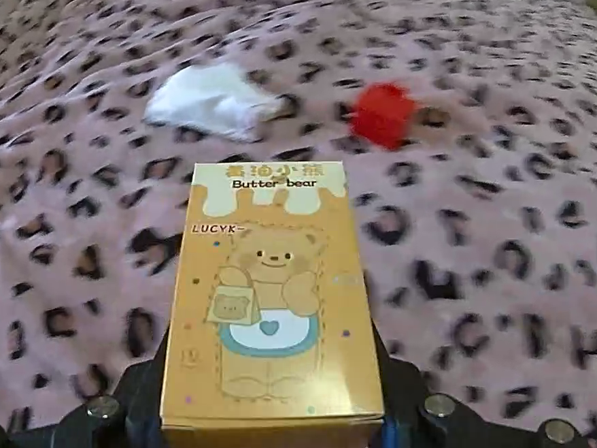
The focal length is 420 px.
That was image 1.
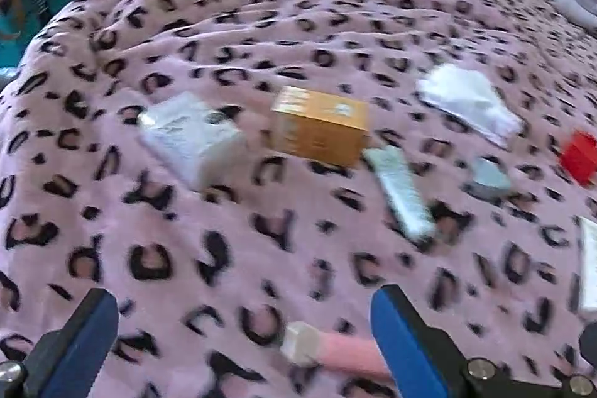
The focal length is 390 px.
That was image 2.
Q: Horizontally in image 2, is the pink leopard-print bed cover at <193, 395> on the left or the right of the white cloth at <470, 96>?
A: Left
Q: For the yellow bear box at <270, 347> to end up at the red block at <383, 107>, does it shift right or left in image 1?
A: Right
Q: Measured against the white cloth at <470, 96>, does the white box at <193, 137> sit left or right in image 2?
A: Left
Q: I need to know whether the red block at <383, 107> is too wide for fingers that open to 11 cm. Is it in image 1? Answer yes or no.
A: No
